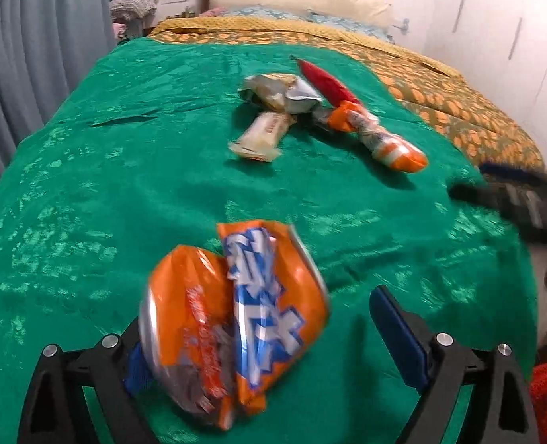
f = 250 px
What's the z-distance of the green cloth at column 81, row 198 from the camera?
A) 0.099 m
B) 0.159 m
B
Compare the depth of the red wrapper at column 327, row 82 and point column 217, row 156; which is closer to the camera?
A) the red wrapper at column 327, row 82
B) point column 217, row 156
B
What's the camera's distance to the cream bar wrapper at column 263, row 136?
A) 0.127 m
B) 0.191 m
B
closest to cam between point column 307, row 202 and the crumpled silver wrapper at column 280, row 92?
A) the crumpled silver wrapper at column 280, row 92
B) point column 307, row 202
B
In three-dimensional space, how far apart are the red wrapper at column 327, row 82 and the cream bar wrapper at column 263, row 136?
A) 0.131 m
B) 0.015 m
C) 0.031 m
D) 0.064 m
A
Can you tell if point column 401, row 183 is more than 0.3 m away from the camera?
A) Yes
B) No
B
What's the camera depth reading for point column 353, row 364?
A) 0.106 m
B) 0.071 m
A
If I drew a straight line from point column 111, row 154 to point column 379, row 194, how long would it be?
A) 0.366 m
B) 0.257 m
B
